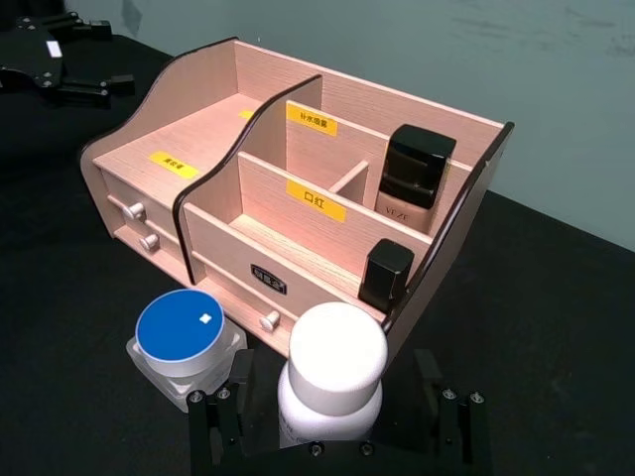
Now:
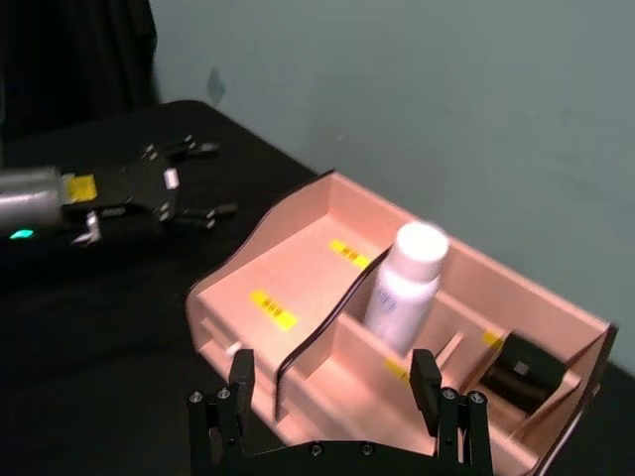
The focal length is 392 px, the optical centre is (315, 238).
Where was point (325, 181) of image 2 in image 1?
[227, 48]
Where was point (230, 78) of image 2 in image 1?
[143, 0]
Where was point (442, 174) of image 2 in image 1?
[358, 51]
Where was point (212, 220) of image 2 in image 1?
[104, 90]
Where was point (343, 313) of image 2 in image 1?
[244, 151]
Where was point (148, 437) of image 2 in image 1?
[57, 312]
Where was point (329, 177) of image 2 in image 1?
[231, 43]
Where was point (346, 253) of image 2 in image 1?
hidden
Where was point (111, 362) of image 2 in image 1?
[17, 255]
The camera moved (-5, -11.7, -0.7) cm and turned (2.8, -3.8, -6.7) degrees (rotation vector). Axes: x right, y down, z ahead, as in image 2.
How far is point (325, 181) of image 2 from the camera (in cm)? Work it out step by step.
In image 1: (227, 48)
Lens distortion: small
Without the rotation = (227, 48) rotated by (-2.8, 3.8, 6.7) degrees = (276, 66)
Parallax in y = 66 − 181 = -115 px
Pixels from centre = 66 − 238 = -172 px
Depth = (focal length × move down − pixels from centre × move ahead) / parallax = (392 × (-11.7) − (-172) × (-0.7)) / (-115) = (-4586.4 − 120.4) / (-115) = -4706.8 / (-115) = 40.9 cm
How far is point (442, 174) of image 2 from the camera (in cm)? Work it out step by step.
In image 1: (358, 51)
Lens distortion: small
Without the rotation = (358, 51) rotated by (-2.8, 3.8, 6.7) degrees = (404, 80)
Parallax in y = 80 − 174 = -94 px
Pixels from centre = 80 − 238 = -158 px
Depth = (focal length × move down − pixels from centre × move ahead) / parallax = (392 × (-11.7) − (-158) × (-0.7)) / (-94) = (-4586.4 − 110.6) / (-94) = -4697 / (-94) = 50.0 cm
